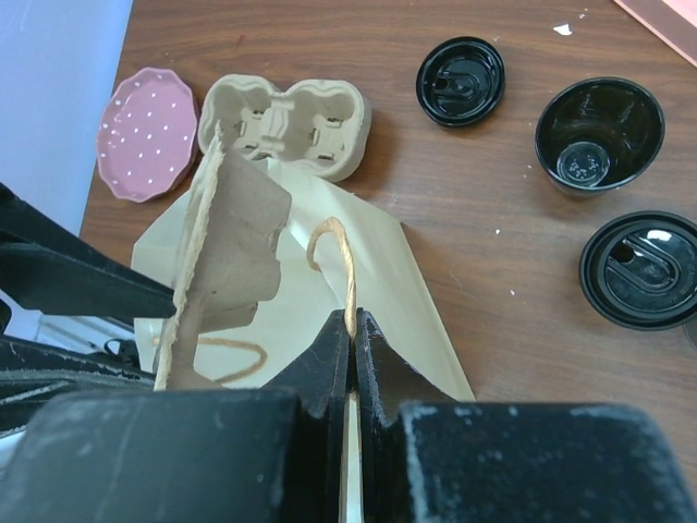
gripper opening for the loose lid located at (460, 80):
8.9 centimetres.
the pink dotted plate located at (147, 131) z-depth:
63.1 centimetres.
